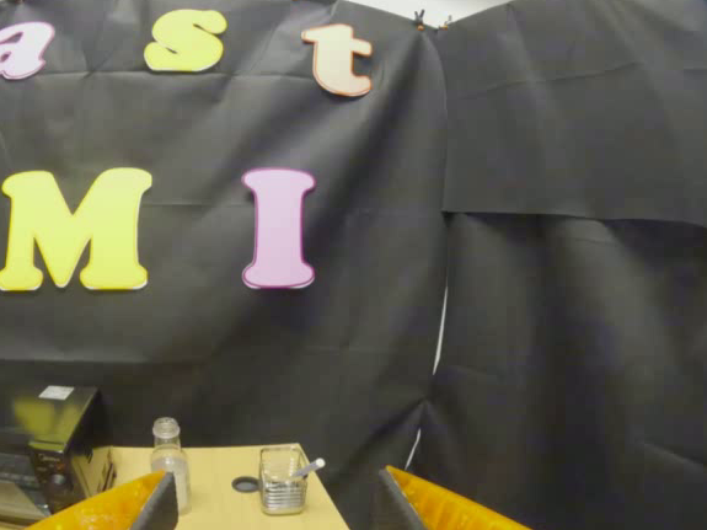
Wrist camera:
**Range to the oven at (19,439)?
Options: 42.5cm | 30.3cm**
30.3cm

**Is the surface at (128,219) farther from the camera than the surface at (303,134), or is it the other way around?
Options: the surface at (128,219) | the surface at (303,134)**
the surface at (303,134)

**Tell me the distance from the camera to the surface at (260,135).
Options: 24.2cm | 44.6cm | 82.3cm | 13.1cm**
82.3cm

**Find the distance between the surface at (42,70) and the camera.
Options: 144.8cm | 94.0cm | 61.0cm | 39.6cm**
61.0cm

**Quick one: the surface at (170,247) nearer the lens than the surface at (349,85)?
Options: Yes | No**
Yes

